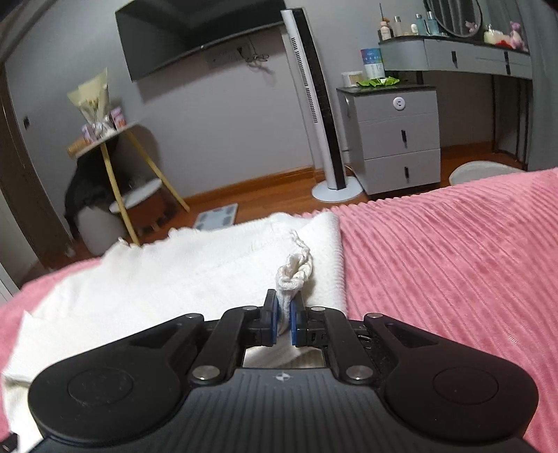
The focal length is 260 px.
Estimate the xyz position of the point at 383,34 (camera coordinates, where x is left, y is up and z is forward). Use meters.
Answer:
(-0.513, 1.026, 0.954)

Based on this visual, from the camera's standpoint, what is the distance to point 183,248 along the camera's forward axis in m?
0.29

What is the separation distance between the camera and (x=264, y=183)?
1634 mm

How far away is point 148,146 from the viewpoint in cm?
148.4

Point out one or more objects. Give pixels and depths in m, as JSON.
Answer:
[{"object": "pink ribbed blanket", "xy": [453, 251], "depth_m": 0.185}, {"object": "white knit garment", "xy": [195, 275], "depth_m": 0.238}]

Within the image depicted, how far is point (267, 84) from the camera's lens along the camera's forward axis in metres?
1.30

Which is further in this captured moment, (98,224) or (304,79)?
(98,224)

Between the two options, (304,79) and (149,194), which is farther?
(149,194)

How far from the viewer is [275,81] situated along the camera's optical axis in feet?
4.22

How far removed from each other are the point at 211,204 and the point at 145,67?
0.99 meters

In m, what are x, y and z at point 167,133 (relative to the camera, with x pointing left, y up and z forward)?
(0.731, 0.645, 1.443)

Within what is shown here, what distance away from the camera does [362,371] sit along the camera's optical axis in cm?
5.6

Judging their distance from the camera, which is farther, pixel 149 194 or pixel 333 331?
pixel 149 194

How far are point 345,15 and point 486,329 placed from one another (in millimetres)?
1486

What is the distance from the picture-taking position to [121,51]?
108.3 cm

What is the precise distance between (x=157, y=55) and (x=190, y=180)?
85.2 cm

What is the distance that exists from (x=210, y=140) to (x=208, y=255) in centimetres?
141.2

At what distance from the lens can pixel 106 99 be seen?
107.6cm
